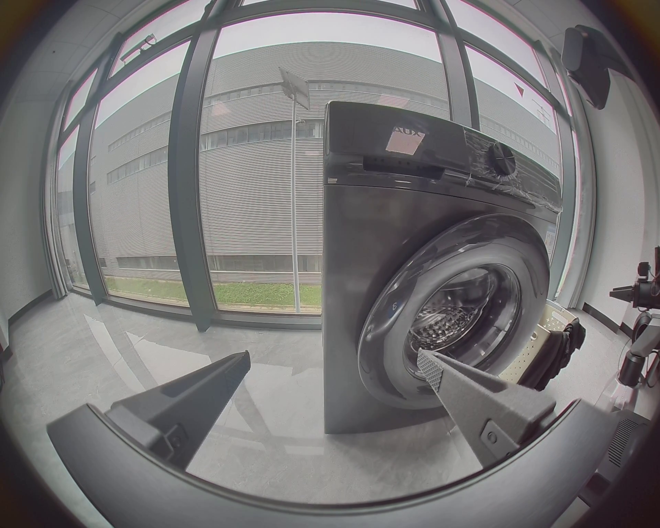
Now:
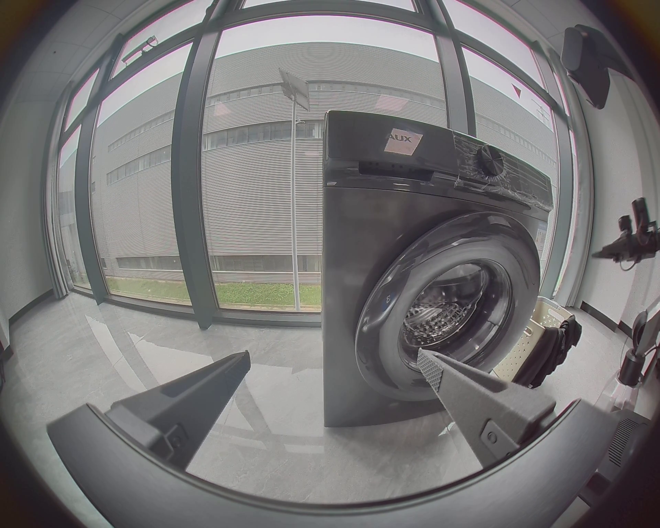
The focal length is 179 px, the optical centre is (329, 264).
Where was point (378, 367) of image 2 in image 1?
[382, 376]
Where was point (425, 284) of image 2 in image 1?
[432, 290]
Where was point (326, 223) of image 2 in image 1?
[327, 223]
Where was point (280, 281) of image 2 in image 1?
[280, 281]
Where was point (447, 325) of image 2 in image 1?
[451, 330]
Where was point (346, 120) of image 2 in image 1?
[349, 112]
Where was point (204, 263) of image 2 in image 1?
[202, 264]
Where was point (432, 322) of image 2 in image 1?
[436, 327]
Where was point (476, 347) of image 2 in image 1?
[482, 352]
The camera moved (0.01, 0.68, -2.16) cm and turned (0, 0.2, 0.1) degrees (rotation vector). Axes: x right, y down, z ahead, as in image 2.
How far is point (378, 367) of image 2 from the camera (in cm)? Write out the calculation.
Same point in image 1: (382, 376)
Lens distortion: too large to triangulate
Depth ≈ 31.8 cm
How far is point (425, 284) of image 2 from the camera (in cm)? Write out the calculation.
Same point in image 1: (432, 290)
Lens distortion: too large to triangulate
Depth ≈ 27.7 cm
